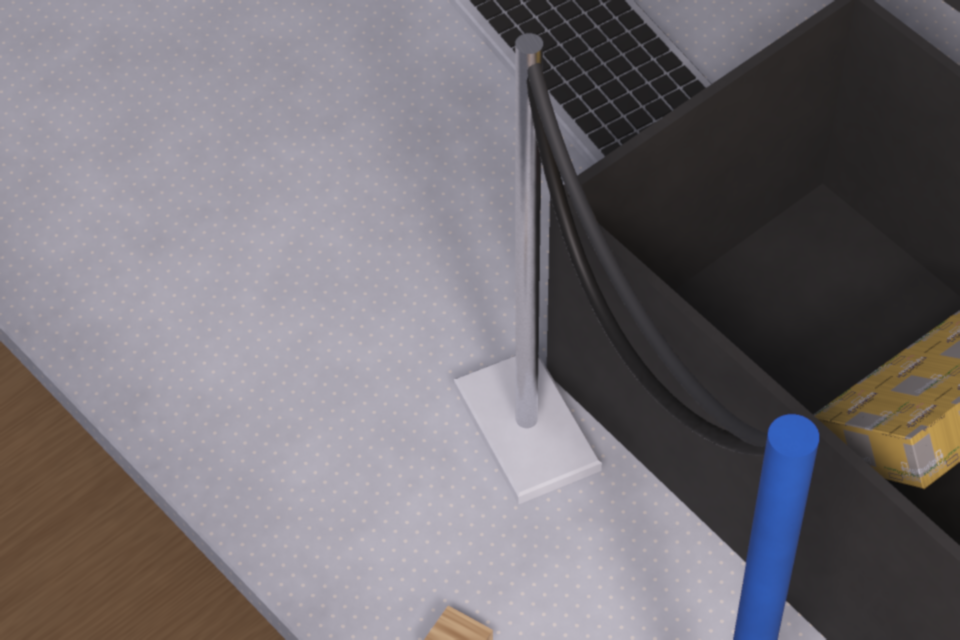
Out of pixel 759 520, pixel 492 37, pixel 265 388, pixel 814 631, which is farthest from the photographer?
pixel 492 37

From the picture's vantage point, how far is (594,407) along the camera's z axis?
1.677 m

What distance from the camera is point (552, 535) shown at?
163.1cm

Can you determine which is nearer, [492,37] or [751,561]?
[751,561]

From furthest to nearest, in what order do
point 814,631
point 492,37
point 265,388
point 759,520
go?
1. point 492,37
2. point 265,388
3. point 814,631
4. point 759,520

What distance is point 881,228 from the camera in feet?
5.846

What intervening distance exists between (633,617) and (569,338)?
21.0 centimetres

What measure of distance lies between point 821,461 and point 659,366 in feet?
0.522

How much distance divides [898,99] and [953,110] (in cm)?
5.8

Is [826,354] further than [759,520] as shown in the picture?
Yes

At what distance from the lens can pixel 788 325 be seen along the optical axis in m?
1.733

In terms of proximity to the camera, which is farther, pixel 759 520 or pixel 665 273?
pixel 665 273

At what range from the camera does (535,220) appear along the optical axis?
146.3 centimetres

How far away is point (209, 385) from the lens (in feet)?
5.615

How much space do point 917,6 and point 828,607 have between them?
0.623m

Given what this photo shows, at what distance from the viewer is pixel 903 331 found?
1.728 meters

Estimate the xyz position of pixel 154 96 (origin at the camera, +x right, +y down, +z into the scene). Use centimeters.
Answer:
(-27.5, -18.9, 188.3)

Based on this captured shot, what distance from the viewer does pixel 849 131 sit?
1.741 metres

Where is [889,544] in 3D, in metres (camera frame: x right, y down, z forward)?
(0.262, 0.144, 1.424)

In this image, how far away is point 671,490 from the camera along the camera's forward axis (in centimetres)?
164.9

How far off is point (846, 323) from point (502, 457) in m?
0.298

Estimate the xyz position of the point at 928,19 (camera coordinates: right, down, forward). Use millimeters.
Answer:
(387, -259, 1922)

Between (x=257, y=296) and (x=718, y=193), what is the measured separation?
0.371 metres
